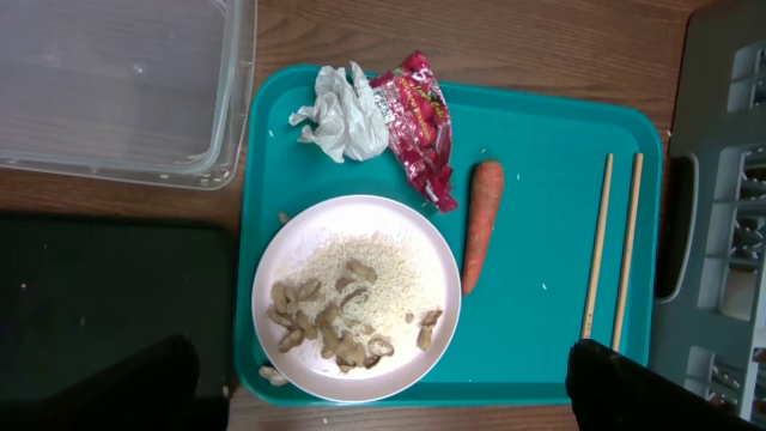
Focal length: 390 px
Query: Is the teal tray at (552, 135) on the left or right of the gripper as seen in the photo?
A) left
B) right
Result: B) right
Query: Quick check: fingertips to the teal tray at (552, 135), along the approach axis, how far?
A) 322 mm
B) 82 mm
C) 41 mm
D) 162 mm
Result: A) 322 mm
